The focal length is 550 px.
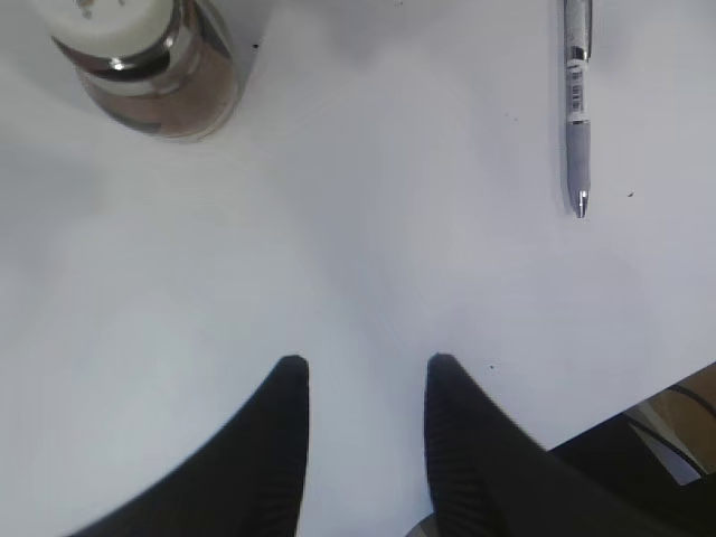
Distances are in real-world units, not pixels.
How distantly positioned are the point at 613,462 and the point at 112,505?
1.598 feet

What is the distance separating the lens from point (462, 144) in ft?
1.02

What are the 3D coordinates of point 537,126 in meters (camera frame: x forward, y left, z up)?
(0.319, -0.103, 0.071)

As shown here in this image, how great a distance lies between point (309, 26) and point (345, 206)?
0.10 metres

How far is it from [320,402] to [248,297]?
7.5cm

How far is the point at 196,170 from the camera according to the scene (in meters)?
0.29

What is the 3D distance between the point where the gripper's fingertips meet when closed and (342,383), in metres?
0.20

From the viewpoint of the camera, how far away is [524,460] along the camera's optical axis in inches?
3.09

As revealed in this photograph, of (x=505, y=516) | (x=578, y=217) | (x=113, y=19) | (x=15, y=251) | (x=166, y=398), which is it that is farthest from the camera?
(x=578, y=217)

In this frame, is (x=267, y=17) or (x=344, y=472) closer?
(x=267, y=17)

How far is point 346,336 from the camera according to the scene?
31.5cm

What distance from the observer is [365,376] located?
320mm

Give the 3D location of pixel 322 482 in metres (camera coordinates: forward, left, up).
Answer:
(0.325, 0.021, -0.137)

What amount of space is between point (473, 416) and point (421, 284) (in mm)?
229

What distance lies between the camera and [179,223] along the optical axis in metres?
0.29

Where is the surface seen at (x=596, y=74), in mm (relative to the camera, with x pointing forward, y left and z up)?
(321, -138, 101)

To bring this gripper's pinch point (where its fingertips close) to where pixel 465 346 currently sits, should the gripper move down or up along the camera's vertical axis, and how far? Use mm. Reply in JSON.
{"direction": "down", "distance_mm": 26}

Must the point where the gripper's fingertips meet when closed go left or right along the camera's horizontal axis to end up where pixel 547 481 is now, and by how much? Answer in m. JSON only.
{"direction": "right", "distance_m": 0.023}

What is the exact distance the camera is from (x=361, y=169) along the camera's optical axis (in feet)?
0.99

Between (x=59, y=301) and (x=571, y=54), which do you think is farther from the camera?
(x=571, y=54)

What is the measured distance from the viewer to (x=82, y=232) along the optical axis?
0.918ft

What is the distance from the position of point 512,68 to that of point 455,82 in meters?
0.03

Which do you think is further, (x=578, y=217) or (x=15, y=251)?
(x=578, y=217)

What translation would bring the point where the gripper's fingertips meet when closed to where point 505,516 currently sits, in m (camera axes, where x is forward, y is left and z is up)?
(-0.056, -0.015, 0.001)

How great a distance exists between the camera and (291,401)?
9.6 centimetres

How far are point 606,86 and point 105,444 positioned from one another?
0.34m

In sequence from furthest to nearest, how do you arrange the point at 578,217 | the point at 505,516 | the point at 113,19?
the point at 578,217 → the point at 113,19 → the point at 505,516
